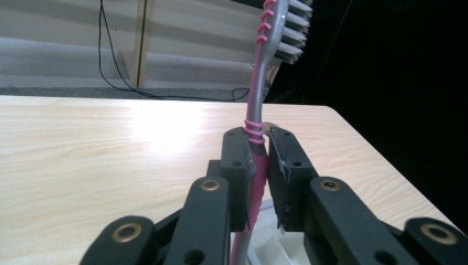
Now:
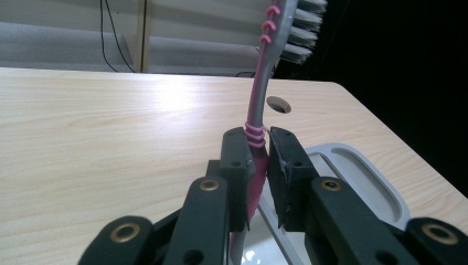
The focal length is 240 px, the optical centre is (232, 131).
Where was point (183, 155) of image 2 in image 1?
[176, 186]
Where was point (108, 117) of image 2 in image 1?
[102, 147]
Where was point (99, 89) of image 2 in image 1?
[95, 117]
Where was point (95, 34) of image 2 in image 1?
[92, 49]
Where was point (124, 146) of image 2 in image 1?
[117, 177]
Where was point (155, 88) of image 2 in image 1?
[150, 115]
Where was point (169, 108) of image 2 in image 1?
[163, 136]
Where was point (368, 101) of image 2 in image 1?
[360, 119]
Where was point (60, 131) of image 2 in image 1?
[53, 163]
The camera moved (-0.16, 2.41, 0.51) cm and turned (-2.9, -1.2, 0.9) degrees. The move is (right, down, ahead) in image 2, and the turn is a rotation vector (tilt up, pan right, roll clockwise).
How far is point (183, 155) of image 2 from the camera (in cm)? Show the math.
In image 1: (176, 186)
Lens distortion: small
Corrected for the turn = (176, 186) rotated by (2.9, 1.2, -0.9) degrees = (183, 174)
Disparity in y = 174 − 155 = 19 px
Pixels from centre = 174 − 131 = 43 px
Depth = (focal length × move down − pixels from centre × move ahead) ÷ disparity = (240 × 2.41 − 43 × 0.51) ÷ 19 = (578.4 − 21.93) ÷ 19 = 556.47 ÷ 19 = 29.3 cm
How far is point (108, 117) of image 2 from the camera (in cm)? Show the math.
In image 1: (102, 147)
Lens distortion: small
Corrected for the turn = (102, 147) rotated by (2.9, 1.2, -0.9) degrees = (109, 137)
Disparity in y = 137 − 117 = 20 px
Pixels from centre = 137 − 131 = 6 px
Depth = (focal length × move down − pixels from centre × move ahead) ÷ disparity = (240 × 2.41 − 6 × 0.51) ÷ 20 = (578.4 − 3.06) ÷ 20 = 575.34 ÷ 20 = 28.8 cm
